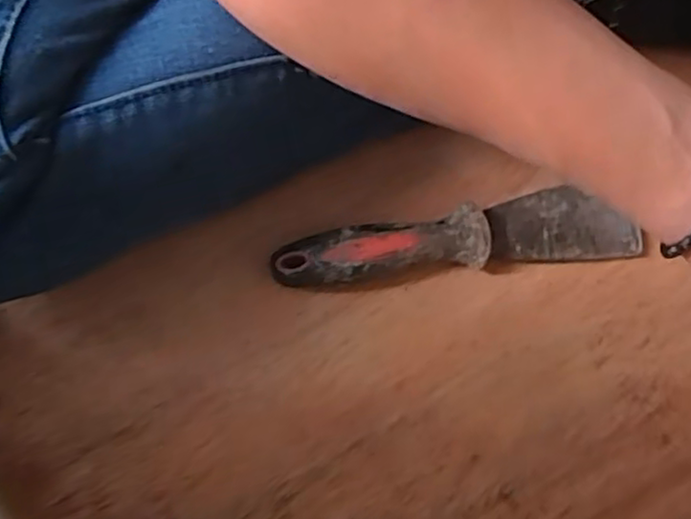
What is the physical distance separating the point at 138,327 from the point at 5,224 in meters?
0.129

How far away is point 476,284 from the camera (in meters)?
0.404

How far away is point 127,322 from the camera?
39.9cm

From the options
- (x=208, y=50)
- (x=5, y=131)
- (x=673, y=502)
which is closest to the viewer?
(x=5, y=131)

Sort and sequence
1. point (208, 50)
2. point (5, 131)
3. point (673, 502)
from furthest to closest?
point (673, 502) > point (208, 50) > point (5, 131)

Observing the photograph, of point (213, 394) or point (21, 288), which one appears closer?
point (21, 288)

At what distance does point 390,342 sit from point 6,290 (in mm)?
199

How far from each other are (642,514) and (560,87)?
0.228 meters

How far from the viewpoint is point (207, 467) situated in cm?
37.5

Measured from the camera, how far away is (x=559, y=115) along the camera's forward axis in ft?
0.969

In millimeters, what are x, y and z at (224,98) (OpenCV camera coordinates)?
(-54, -72, 310)

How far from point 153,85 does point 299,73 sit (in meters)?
0.069

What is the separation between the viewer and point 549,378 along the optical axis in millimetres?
388

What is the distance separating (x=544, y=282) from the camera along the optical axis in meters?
0.406

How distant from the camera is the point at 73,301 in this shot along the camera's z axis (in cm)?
40.1

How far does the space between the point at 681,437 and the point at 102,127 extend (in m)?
0.333

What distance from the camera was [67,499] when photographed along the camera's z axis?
0.365m

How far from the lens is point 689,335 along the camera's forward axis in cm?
39.3

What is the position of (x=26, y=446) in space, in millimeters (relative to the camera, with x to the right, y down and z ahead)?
(-172, 101, 373)

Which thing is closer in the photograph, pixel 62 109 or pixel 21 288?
pixel 62 109

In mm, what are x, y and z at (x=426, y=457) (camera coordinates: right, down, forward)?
(44, 108, 377)

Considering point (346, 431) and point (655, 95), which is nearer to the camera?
point (655, 95)

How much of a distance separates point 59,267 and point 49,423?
10.8cm
